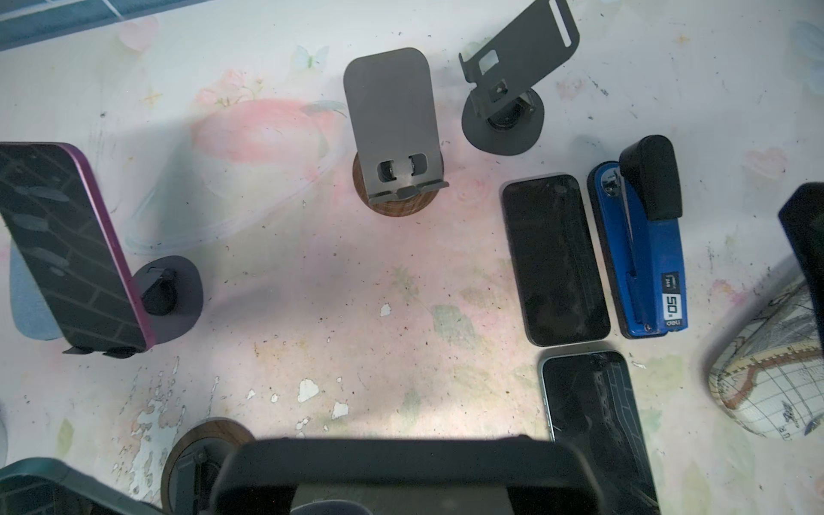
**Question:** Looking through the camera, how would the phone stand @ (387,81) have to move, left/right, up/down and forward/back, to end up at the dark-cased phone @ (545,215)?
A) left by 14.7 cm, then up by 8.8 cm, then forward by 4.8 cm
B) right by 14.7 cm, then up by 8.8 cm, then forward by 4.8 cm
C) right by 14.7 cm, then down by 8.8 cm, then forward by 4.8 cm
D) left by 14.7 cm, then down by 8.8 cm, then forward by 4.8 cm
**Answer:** C

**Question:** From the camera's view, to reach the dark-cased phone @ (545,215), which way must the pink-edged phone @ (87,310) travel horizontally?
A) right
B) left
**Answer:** A

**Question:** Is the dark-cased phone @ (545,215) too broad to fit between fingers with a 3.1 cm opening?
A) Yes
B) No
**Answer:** A

